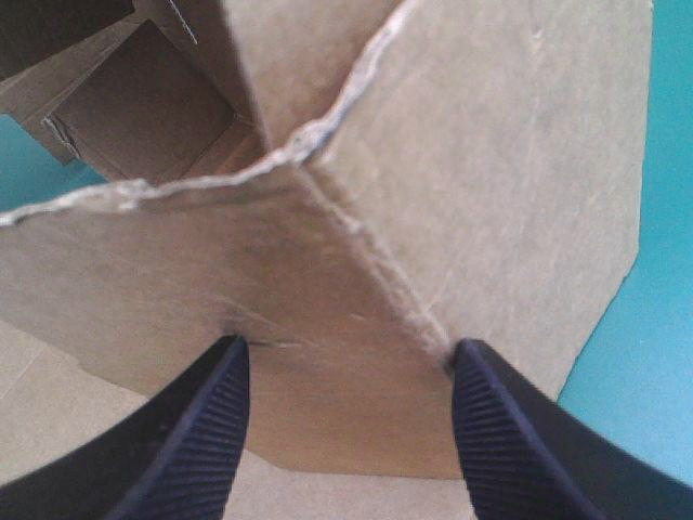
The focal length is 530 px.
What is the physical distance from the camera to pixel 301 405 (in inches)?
6.16

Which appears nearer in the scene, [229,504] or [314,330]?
[314,330]

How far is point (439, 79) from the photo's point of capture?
87mm

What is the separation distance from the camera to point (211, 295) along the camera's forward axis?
10.6 cm

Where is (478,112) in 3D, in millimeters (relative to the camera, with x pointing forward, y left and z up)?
(99, -24, 23)

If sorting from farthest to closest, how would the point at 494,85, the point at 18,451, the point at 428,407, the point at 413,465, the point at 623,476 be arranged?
the point at 18,451 > the point at 413,465 > the point at 428,407 > the point at 494,85 > the point at 623,476

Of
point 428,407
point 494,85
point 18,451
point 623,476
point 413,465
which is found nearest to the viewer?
point 623,476

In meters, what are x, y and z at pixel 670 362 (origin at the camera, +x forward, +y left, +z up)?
(0.196, -0.118, -0.046)

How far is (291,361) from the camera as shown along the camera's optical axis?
5.05 inches

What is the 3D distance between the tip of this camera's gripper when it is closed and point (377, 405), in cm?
2.6

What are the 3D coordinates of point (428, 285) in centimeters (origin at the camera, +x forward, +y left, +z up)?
(10.1, -1.6, -1.0)

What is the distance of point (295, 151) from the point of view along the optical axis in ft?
0.23

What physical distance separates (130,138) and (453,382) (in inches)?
11.24

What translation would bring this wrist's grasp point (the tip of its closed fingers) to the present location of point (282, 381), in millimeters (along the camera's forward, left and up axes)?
(20, 18, -7)

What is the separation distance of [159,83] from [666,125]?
0.922ft

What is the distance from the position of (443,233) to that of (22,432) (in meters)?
0.30

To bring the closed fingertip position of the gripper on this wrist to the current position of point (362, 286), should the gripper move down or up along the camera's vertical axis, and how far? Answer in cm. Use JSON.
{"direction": "up", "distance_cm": 2.3}

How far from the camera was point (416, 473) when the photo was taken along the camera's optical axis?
20.5 centimetres

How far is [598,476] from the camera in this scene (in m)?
0.07

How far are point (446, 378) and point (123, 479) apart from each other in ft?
0.24

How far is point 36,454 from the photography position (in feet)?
0.96

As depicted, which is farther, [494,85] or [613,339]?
[613,339]

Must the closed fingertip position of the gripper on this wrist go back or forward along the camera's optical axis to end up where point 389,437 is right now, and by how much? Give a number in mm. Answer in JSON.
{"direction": "forward", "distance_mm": 47}

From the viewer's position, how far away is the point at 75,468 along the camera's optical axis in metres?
0.07

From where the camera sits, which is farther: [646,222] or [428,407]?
[646,222]

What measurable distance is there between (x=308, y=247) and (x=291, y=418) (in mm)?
104

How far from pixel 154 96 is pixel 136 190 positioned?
284mm
